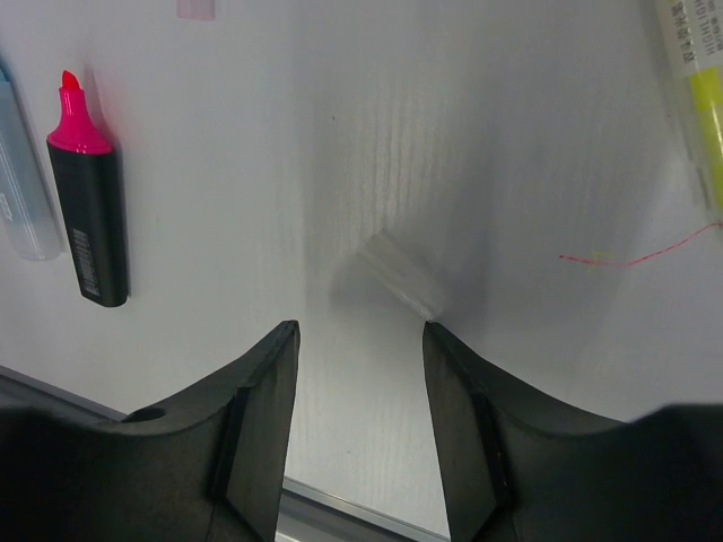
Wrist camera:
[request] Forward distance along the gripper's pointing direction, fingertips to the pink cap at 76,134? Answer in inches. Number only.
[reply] 2.6
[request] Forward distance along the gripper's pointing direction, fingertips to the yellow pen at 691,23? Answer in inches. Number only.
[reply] 0.7
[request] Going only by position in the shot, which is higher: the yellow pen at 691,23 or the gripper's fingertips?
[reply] the yellow pen at 691,23
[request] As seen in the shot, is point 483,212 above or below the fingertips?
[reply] above
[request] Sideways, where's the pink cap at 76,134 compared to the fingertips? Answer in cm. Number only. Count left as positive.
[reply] 10.7
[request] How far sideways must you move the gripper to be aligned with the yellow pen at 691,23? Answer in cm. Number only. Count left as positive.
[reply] -7.0
